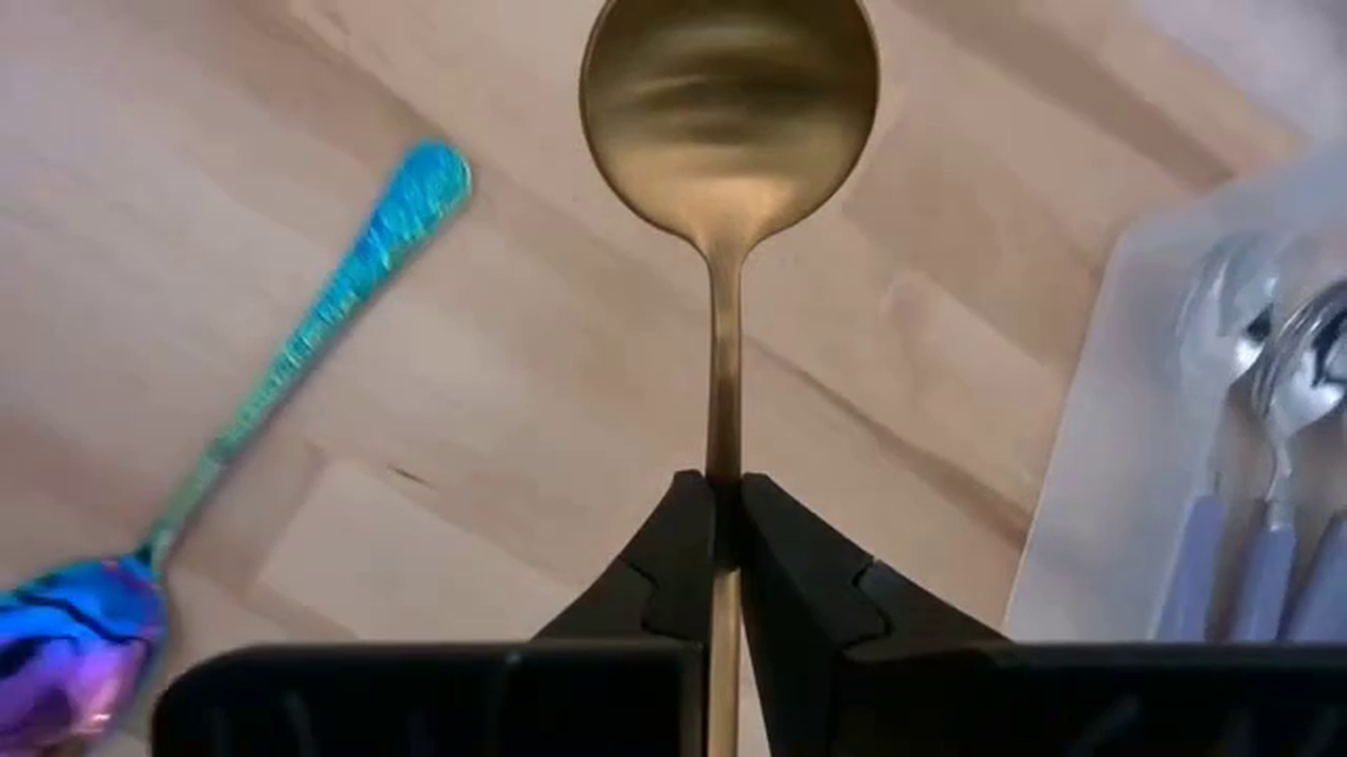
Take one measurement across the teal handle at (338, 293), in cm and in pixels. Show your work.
True span ≈ 12.3 cm
Endpoints: (168, 500), (456, 152)
Apparent span = sqrt((456 - 168)^2 + (500 - 152)^2) = 452 px
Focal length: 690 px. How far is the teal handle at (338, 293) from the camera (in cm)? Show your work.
Depth = focal length * true span / apparent span = 690 * 12.3 / 452 = 18.8 cm
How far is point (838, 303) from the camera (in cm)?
21.0
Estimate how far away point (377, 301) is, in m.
0.190
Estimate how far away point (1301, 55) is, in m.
0.230
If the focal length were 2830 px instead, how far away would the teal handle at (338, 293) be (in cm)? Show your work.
Depth = focal length * true span / apparent span = 2830 * 12.3 / 452 = 77.0 cm
